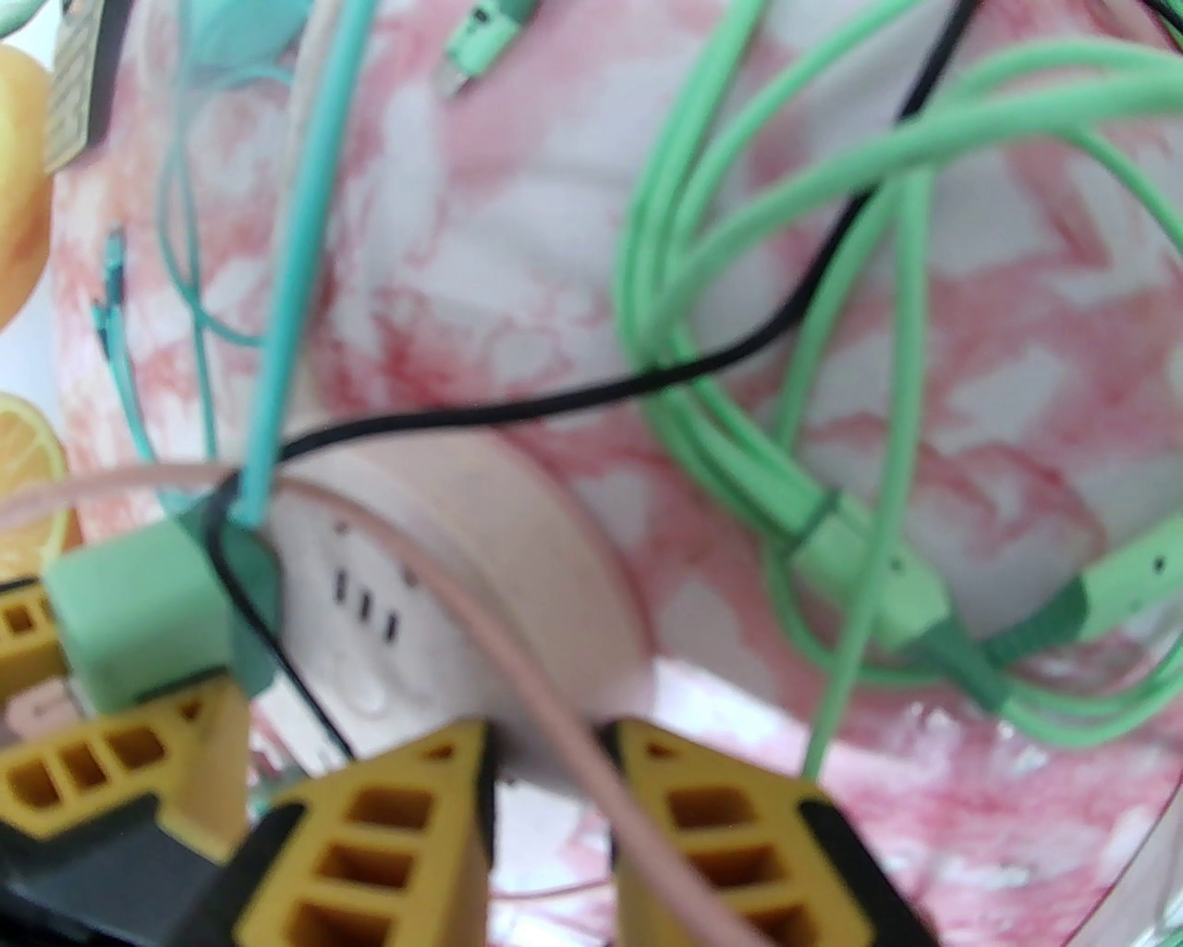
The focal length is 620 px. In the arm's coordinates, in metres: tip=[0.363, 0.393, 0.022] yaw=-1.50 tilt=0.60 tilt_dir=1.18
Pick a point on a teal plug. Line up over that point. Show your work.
Teal plug: at (491, 28)
Going straight down, the gripper lands at: (568, 756)
Offset right in the picture ≈ -0.022 m
Offset up in the picture ≈ 0.119 m
Picture right, in the arm's axes = (cos(yaw), sin(yaw)) = (cos(-1.50), sin(-1.50)) = (0.071, -0.997)
Picture up, in the arm's axes = (-sin(yaw), cos(yaw)) = (0.997, 0.071)
Move = offset right × picture right + offset up × picture up = -0.022 × (0.071, -0.997) + 0.119 × (0.997, 0.071) = (0.117, 0.030) m
Target = tip + move = (0.363, 0.393) + (0.117, 0.030) = (0.480, 0.423) m
Distance to move = √(0.117² + 0.030²) = 0.121 m
Already lined up (within 0.02 m)? 0.121 ≥ 0.02, so no
